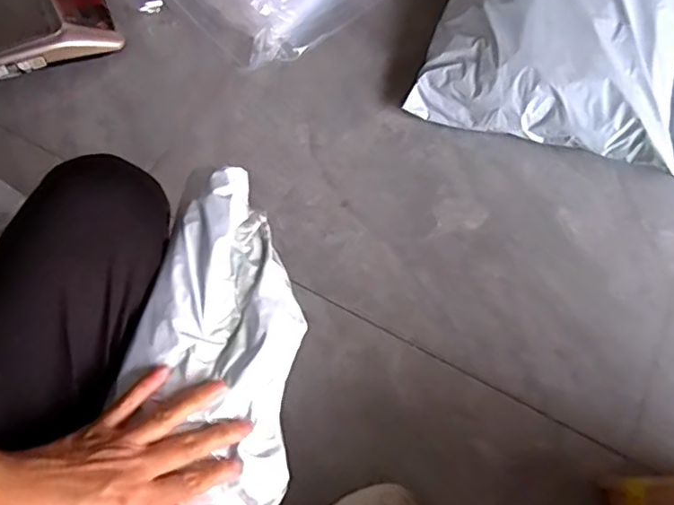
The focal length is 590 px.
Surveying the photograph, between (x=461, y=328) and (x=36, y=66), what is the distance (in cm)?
76.8

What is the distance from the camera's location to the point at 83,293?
0.41 meters

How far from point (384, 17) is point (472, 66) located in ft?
0.69

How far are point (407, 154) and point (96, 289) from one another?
0.63m

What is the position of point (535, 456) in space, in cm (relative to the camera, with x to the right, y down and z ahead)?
(25.7, 26.6, 81.4)

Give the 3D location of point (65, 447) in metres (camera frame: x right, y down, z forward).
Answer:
(-0.179, 0.128, 0.381)

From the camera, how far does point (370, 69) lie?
100.2 centimetres

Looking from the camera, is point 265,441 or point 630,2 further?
point 630,2

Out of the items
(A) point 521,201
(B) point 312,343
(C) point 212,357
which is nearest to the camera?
(C) point 212,357

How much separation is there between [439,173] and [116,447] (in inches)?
26.68

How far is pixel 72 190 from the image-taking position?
1.419 feet

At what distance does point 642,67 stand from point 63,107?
89.9cm

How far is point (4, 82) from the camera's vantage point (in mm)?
880

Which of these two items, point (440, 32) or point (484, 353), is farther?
point (440, 32)

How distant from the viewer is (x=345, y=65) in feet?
3.28

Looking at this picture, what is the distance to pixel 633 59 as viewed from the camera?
881mm

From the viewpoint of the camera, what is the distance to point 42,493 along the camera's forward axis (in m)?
0.35

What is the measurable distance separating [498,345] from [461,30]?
1.619 feet

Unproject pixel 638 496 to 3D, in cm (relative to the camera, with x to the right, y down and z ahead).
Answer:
(33.2, 26.9, 70.1)

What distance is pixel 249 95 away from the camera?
950mm

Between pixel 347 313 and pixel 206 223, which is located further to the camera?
pixel 347 313

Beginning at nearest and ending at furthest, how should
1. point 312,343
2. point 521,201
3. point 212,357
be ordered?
1. point 212,357
2. point 312,343
3. point 521,201

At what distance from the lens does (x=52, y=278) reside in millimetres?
401
